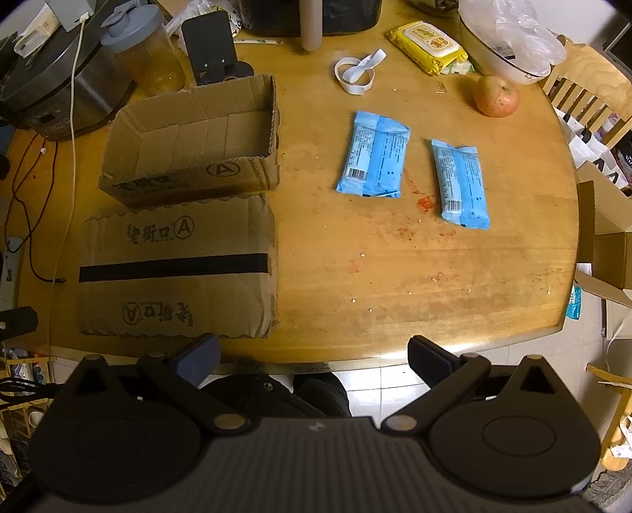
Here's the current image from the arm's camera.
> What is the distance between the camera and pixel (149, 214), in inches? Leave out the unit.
10.4
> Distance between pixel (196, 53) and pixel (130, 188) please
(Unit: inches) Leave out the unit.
8.1
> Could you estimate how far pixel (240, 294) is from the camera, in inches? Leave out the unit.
9.9
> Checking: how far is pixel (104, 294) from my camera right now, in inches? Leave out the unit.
9.8
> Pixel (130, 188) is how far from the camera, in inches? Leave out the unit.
11.7
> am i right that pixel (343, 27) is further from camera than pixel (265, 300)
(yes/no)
Yes.
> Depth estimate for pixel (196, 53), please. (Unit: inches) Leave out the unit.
11.8
